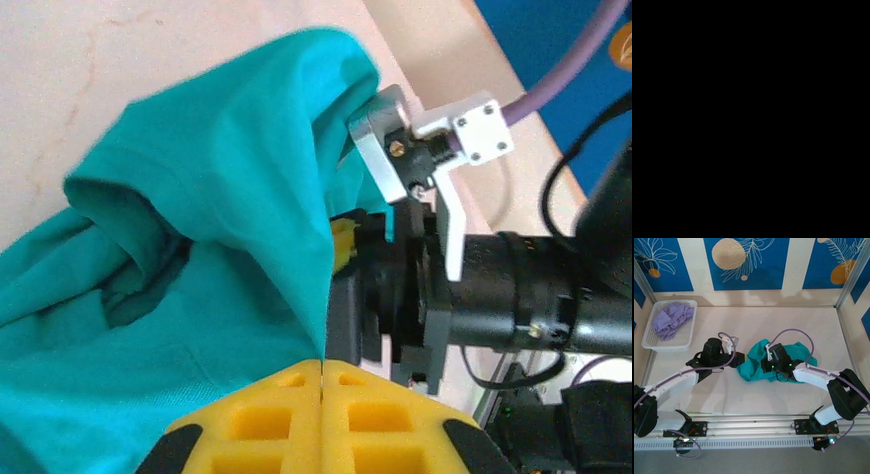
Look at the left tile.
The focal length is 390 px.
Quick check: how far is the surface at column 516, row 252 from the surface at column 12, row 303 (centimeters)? 24.4 cm.
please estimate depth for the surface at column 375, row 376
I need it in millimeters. 81 mm.
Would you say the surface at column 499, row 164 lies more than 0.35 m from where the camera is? Yes.
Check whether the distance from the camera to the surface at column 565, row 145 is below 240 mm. No.
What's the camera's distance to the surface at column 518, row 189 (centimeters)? 62.9 cm.
